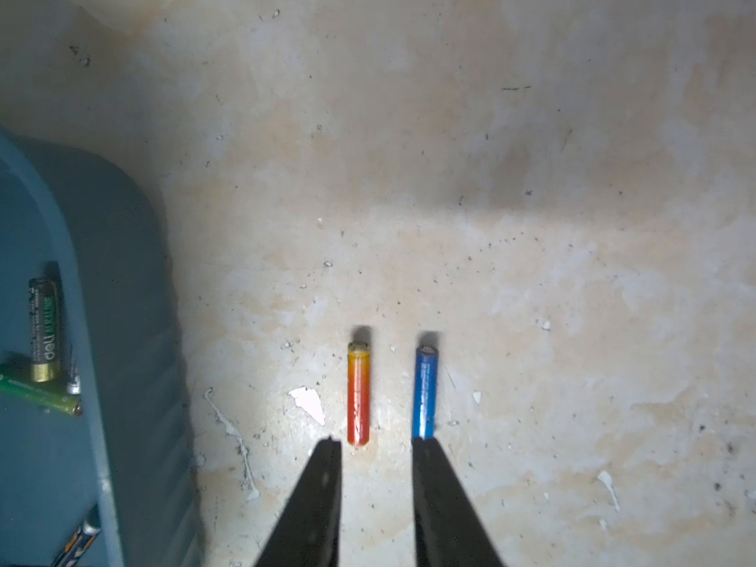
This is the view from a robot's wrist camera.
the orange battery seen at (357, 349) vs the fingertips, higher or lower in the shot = higher
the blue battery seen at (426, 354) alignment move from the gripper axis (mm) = 29 to the right; 28 down
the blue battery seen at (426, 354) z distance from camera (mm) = 169
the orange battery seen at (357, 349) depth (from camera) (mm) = 170
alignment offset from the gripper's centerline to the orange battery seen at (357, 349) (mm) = 1 to the left; 28 down
